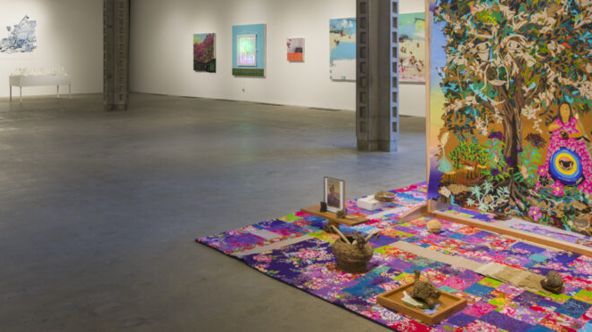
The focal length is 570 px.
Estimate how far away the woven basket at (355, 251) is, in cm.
353.3
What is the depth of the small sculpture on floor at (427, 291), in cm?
300.0
